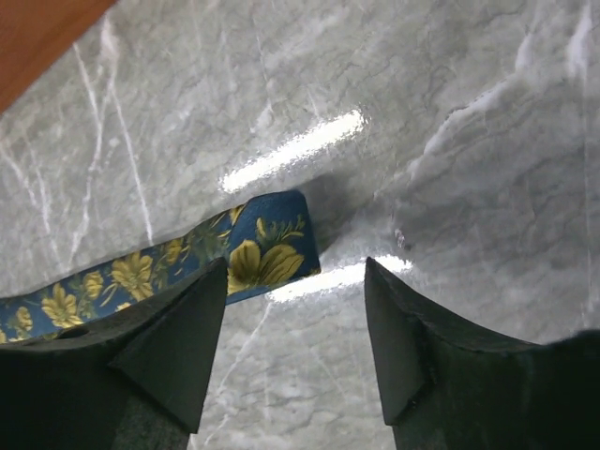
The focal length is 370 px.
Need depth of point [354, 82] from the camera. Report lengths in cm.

15.2

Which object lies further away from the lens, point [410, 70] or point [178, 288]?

point [410, 70]

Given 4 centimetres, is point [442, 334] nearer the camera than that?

No

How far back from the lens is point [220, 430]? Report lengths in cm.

26.1

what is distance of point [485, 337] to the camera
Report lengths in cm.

7.2

